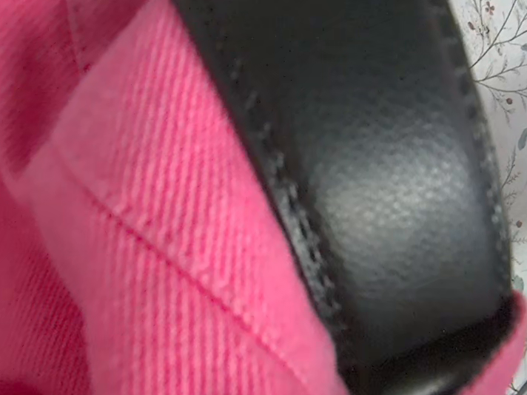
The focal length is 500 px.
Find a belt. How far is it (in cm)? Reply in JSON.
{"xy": [372, 112], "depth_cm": 6.3}
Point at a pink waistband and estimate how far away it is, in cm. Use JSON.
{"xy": [178, 234], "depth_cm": 6.0}
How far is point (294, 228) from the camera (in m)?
0.062
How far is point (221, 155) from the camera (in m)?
0.061
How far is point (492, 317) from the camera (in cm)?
7.3
